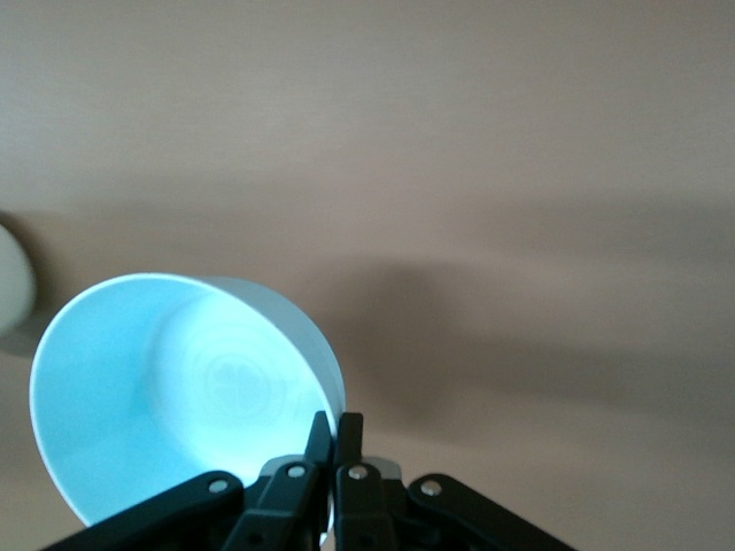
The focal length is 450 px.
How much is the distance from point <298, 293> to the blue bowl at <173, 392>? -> ~11.5 centimeters
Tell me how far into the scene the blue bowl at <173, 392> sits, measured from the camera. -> ~19.7 centimeters
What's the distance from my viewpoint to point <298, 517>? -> ~9.5 centimeters
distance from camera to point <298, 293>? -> ~29.7 centimeters
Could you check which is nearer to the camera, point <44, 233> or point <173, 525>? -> point <173, 525>
